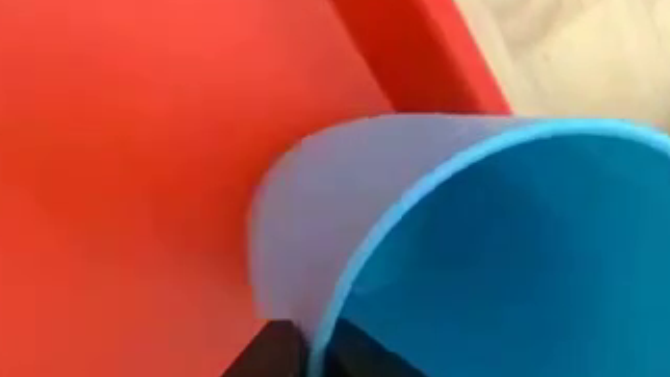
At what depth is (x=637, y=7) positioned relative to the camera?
0.227 m

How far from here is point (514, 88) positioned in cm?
21.7

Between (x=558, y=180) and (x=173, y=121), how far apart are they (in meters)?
0.096

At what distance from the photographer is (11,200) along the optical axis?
16.7 centimetres

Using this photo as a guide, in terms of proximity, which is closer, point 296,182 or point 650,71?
point 296,182

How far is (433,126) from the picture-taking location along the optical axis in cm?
11.8

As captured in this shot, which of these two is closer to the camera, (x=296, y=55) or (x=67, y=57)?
(x=67, y=57)

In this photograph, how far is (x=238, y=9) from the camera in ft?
0.591

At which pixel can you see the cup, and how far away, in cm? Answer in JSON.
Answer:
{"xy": [527, 321], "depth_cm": 15.5}

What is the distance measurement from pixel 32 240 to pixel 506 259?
0.394 feet

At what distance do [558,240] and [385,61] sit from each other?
0.070 m

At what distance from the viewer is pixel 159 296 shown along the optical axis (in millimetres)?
186

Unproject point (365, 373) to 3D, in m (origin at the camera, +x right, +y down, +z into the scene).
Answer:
(0.004, 0.023, 0.084)

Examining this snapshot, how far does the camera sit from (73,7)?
0.165 m

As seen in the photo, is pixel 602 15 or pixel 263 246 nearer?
pixel 263 246

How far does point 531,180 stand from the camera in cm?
15.1

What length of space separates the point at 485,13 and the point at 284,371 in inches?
6.03

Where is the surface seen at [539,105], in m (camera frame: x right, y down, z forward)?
(0.062, -0.025, 0.221)
